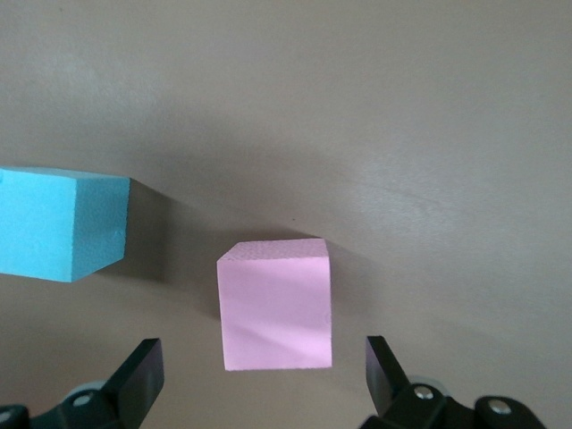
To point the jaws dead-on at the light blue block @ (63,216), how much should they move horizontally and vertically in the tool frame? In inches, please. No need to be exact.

Left 4 in and up 2 in

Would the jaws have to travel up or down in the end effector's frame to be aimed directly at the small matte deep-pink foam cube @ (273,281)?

Up

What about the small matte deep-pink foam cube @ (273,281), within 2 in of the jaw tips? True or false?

True

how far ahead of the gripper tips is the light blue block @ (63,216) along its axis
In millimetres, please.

29 mm

